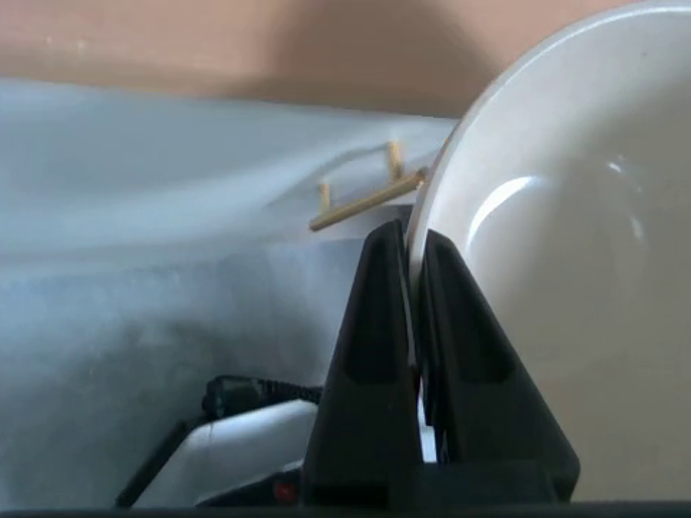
### Which has the larger distance to the camera, the spot at pixel column 133, row 317 or the spot at pixel column 588, row 236?
My answer is the spot at pixel column 133, row 317.

### How much distance separates the camera from the spot at pixel column 570, row 272? (Unit: m) No need to be exact.
0.18 m or so.

### Depth of the spot at pixel column 216, row 466 from the viewer? (Unit: m) No need to be exact.
About 0.63 m.

